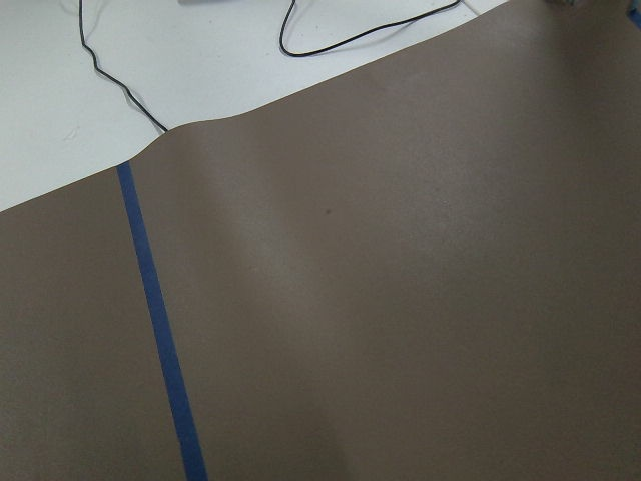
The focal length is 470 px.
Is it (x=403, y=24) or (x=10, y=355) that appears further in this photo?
(x=403, y=24)

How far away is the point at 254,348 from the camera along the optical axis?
0.856 feet

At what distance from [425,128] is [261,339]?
7.21 inches

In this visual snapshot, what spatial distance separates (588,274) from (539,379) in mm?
68

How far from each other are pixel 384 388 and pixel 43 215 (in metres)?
0.269

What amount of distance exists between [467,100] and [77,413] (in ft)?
1.049

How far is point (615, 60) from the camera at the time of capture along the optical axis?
0.334 meters

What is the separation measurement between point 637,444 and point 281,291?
0.191m

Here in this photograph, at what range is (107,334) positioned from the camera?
27.9 centimetres

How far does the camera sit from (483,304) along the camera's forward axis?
0.256 meters

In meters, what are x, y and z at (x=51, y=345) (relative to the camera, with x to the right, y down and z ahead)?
(-0.163, 0.062, 0.281)

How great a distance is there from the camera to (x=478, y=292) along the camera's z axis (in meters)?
0.260

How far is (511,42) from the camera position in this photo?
1.181 feet

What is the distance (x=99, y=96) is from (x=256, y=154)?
0.346m

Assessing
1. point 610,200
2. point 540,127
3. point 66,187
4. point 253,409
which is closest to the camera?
point 253,409

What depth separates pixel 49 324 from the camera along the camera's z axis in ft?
0.947

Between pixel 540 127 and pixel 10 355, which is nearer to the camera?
pixel 10 355

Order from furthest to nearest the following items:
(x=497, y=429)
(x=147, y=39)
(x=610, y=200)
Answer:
1. (x=147, y=39)
2. (x=610, y=200)
3. (x=497, y=429)

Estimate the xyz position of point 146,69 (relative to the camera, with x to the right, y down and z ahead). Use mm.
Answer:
(-219, -219, 586)

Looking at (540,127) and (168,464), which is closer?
(168,464)

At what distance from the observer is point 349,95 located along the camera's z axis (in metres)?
0.355

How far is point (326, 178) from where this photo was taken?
0.317 m

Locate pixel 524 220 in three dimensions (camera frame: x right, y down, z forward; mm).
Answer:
(122, -13, 279)
